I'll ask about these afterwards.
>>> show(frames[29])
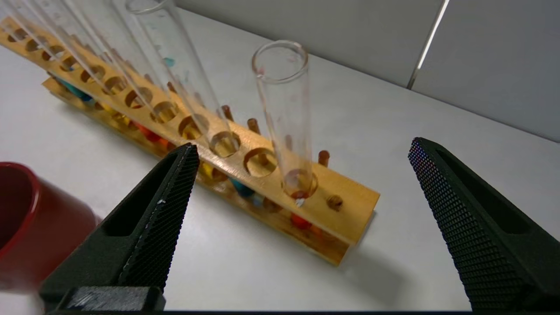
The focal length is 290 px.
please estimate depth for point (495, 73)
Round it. From the viewpoint of this photo, point (495, 73) is 26 centimetres away.
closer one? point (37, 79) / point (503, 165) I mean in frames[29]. Of point (37, 79) and point (503, 165), the camera is closer to point (503, 165).
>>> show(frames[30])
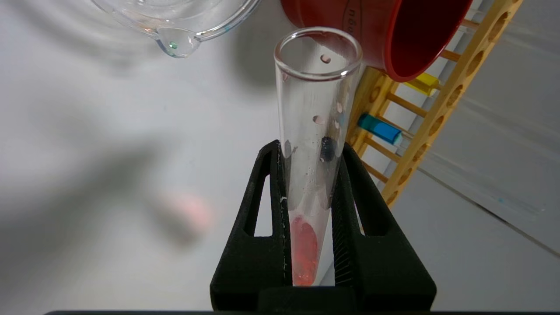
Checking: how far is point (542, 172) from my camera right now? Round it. The camera sees point (542, 172) at a depth of 37 centimetres.
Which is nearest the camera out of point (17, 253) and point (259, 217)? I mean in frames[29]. Of point (17, 253) and point (259, 217), the shallower in depth is point (17, 253).
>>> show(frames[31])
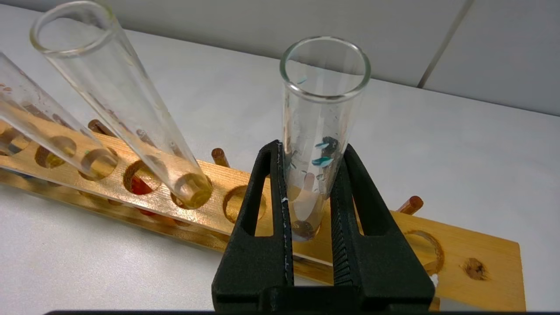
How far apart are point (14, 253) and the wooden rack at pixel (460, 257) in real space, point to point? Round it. The wooden rack at pixel (460, 257) lies at a distance from point (14, 253) of about 31 centimetres.
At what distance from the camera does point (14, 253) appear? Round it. The camera sees point (14, 253) at a depth of 22 centimetres.
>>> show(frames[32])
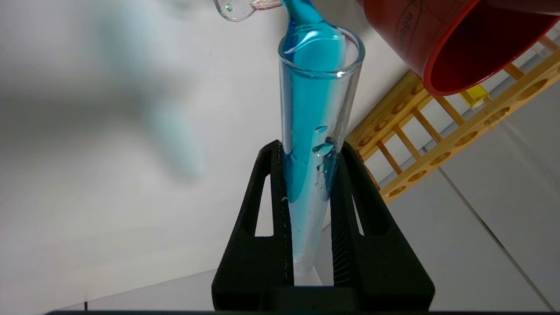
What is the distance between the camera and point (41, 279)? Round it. Point (41, 279) lies at roughly 34 centimetres from the camera.
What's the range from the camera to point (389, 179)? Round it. Point (389, 179) is at a depth of 55 centimetres.
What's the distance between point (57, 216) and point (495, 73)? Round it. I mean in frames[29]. The vector from point (57, 216) to point (495, 73) has a length of 38 centimetres.
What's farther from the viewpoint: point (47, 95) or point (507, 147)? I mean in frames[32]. Of point (47, 95) and point (507, 147), the camera is farther from point (507, 147).
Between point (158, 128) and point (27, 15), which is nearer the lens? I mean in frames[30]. Between point (27, 15) and point (158, 128), the one more in the foreground is point (27, 15).
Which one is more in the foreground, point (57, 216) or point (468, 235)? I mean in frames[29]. Between point (57, 216) and point (468, 235), the one more in the foreground is point (468, 235).
